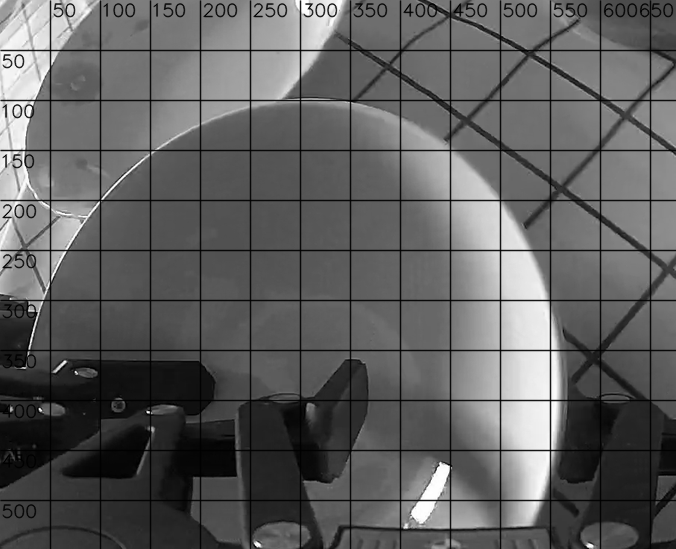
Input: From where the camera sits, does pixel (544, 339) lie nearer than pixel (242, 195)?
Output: Yes
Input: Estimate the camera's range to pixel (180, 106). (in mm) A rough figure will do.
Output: Around 262 millimeters
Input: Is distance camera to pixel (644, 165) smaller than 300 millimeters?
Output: Yes
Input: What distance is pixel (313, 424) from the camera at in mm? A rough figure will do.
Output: Around 101 millimeters
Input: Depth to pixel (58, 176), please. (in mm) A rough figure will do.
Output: Around 245 millimeters
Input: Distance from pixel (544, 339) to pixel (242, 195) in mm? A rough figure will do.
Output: Around 95 millimeters
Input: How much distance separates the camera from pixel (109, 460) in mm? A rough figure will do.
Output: Around 79 millimeters
